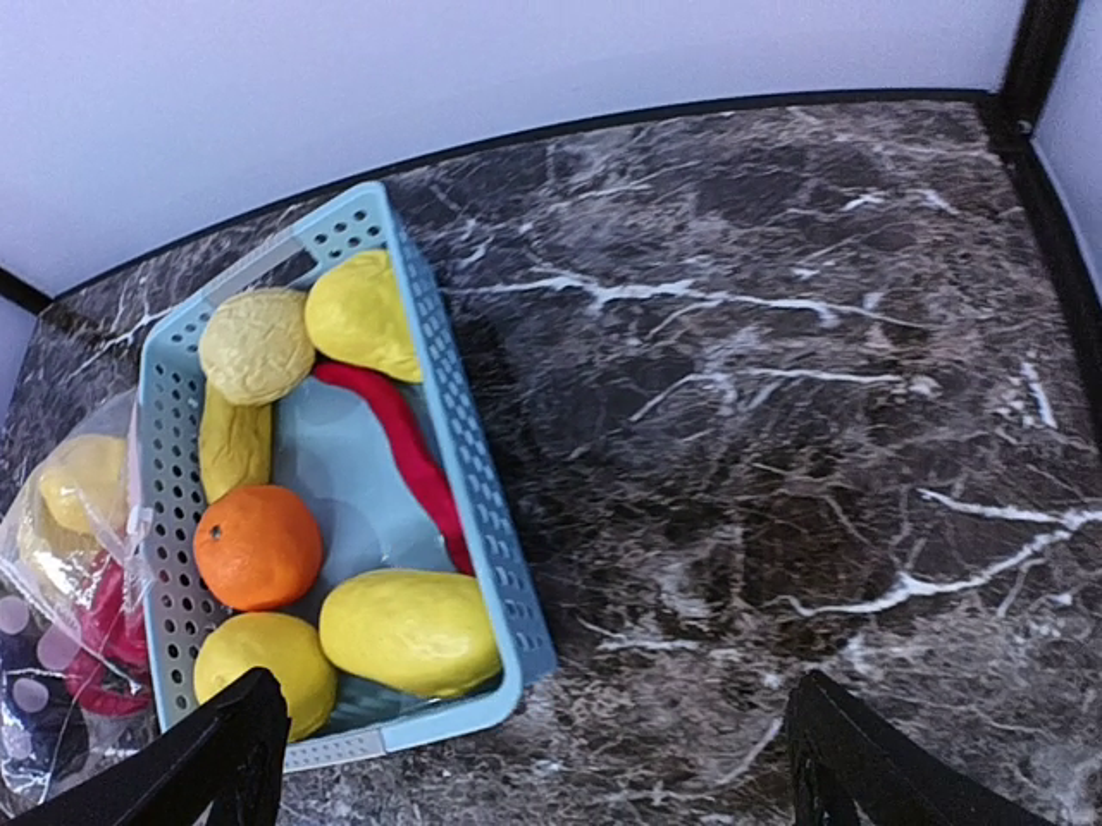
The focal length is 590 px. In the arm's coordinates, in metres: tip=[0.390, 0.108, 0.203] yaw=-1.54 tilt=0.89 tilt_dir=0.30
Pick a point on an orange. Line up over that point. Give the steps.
Orange: at (259, 537)
Going straight down, the gripper lands at: (661, 671)
Gap right in the picture: about -0.196 m
Gap up in the picture: about 0.062 m
Picture right, in the arm's axes = (cos(yaw), sin(yaw)) = (cos(-1.54), sin(-1.54)) = (0.031, -1.000)
Picture up, in the arm's axes = (-sin(yaw), cos(yaw)) = (1.000, 0.031)
Move = gap right * picture right + gap up * picture up = -0.196 * (0.031, -1.000) + 0.062 * (1.000, 0.031) = (0.056, 0.198) m
Goal = tip + move = (0.390, 0.108) + (0.056, 0.198) = (0.446, 0.306) m
Length of the move = sqrt(0.056^2 + 0.198^2) = 0.206 m
Lined up before moving (within 0.02 m)? 0.206 >= 0.02, so no
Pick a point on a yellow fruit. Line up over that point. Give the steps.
Yellow fruit: at (410, 632)
Going straight down, the gripper lands at: (661, 671)
Gap right in the picture: about -0.098 m
Gap up in the picture: about 0.018 m
Picture right, in the arm's axes = (cos(yaw), sin(yaw)) = (cos(-1.54), sin(-1.54)) = (0.031, -1.000)
Picture up, in the arm's axes = (-sin(yaw), cos(yaw)) = (1.000, 0.031)
Move = gap right * picture right + gap up * picture up = -0.098 * (0.031, -1.000) + 0.018 * (1.000, 0.031) = (0.015, 0.099) m
Goal = tip + move = (0.390, 0.108) + (0.015, 0.099) = (0.405, 0.207) m
Length of the move = sqrt(0.015^2 + 0.099^2) = 0.100 m
Lined up before moving (within 0.02 m)? 0.100 >= 0.02, so no
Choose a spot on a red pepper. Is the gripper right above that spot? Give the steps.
Red pepper: at (422, 474)
Going straight down, the gripper lands at: (661, 671)
Gap right in the picture: about -0.119 m
Gap up in the picture: about 0.104 m
Picture right, in the arm's axes = (cos(yaw), sin(yaw)) = (cos(-1.54), sin(-1.54)) = (0.031, -1.000)
Picture up, in the arm's axes = (-sin(yaw), cos(yaw)) = (1.000, 0.031)
Move = gap right * picture right + gap up * picture up = -0.119 * (0.031, -1.000) + 0.104 * (1.000, 0.031) = (0.100, 0.122) m
Goal = tip + move = (0.390, 0.108) + (0.100, 0.122) = (0.490, 0.230) m
Length of the move = sqrt(0.100^2 + 0.122^2) = 0.158 m
Lined up (within 0.02 m)? 0.158 >= 0.02, so no
